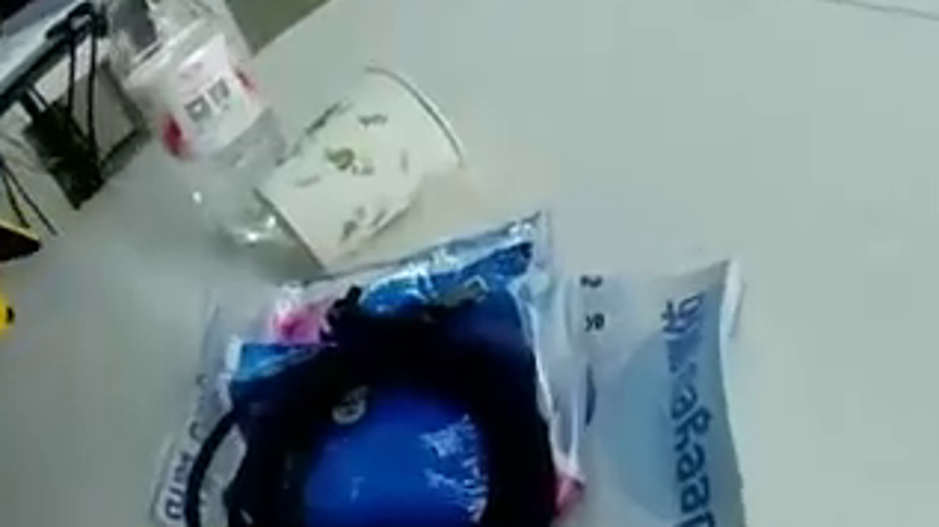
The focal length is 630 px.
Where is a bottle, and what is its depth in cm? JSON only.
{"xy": [176, 54], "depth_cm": 25.5}
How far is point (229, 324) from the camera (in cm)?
25.1
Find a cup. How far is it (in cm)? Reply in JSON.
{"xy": [380, 143], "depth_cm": 26.0}
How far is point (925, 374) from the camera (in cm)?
15.7
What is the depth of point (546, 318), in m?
0.180
